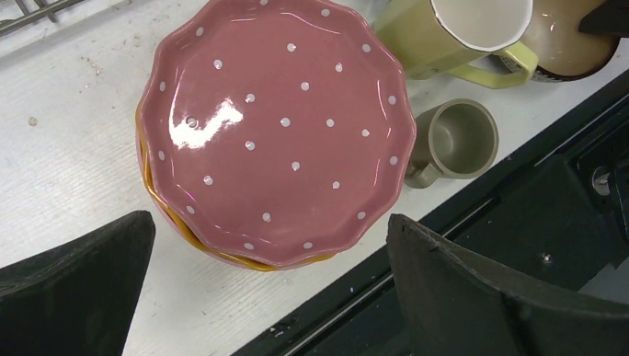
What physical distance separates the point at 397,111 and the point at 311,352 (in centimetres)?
21.5

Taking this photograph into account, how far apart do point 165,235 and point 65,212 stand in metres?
0.08

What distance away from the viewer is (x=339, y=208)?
0.30 m

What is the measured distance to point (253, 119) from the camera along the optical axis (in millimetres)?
286

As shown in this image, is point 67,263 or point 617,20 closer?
point 67,263

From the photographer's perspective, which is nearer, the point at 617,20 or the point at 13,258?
the point at 13,258

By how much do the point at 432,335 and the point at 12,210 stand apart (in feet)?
1.00

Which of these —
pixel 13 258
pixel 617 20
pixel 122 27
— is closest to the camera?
pixel 13 258

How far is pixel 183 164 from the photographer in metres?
0.27

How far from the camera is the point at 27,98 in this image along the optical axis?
28.1 centimetres

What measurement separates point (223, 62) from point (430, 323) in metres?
0.23

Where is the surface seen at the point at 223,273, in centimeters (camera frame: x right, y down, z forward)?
(-7.6, 7.9, 32.4)

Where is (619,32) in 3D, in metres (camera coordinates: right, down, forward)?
(0.257, -0.123, 0.354)

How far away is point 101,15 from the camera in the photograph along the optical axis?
0.30m

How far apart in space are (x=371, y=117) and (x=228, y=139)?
111 millimetres

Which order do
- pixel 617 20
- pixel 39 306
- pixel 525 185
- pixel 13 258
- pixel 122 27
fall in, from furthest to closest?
pixel 525 185 → pixel 617 20 → pixel 122 27 → pixel 13 258 → pixel 39 306

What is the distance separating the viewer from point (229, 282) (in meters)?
0.33

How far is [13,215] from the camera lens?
0.906ft

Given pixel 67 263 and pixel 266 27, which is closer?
pixel 67 263

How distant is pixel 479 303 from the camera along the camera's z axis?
8.2 cm

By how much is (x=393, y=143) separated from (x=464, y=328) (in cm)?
23.1

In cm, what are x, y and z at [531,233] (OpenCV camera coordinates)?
(21.8, 5.6, 41.9)

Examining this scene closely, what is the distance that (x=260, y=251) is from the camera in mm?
276
